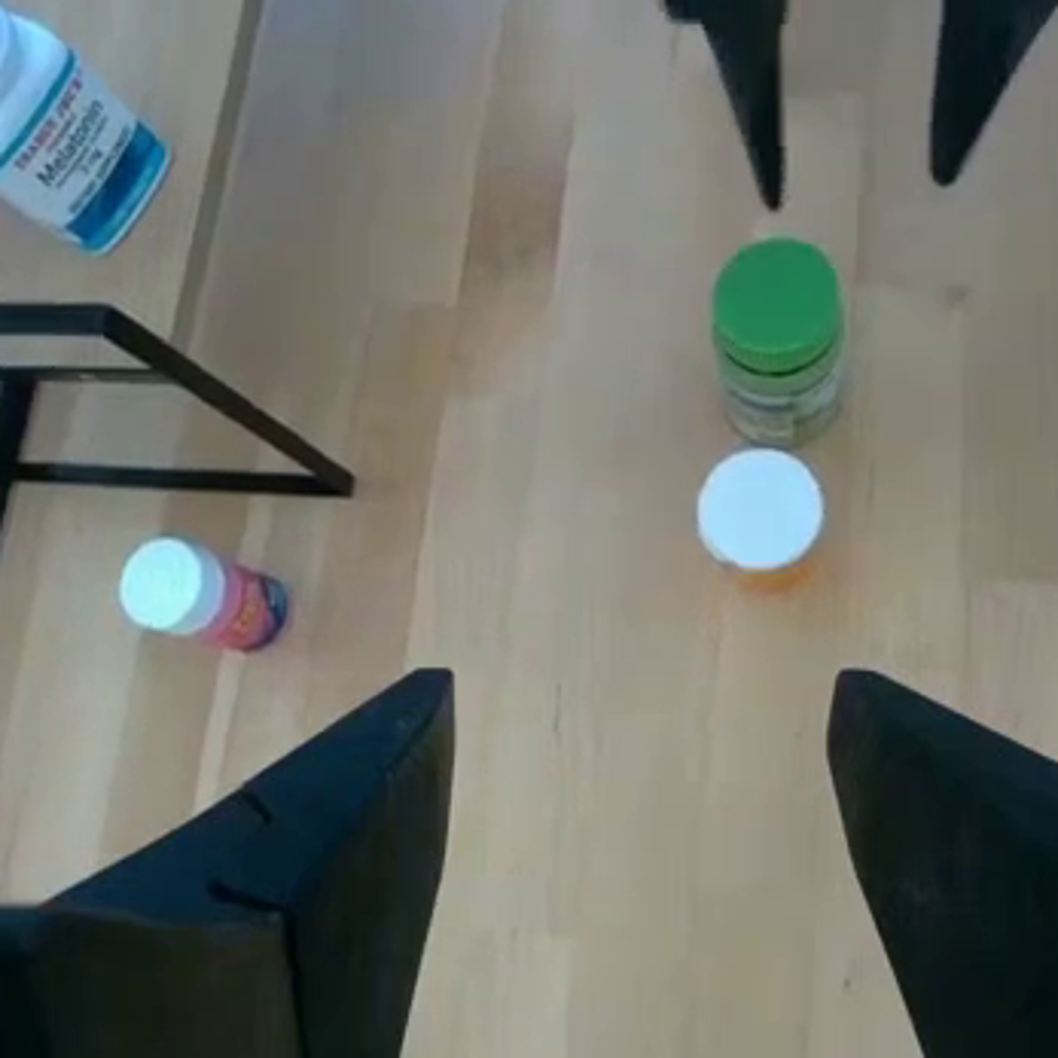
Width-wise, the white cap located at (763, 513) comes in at 2 inches.
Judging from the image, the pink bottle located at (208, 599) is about 3 inches long.
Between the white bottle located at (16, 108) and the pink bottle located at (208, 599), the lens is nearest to the white bottle.
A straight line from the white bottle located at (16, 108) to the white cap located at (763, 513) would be 11 inches long.
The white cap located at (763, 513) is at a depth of 14 inches.
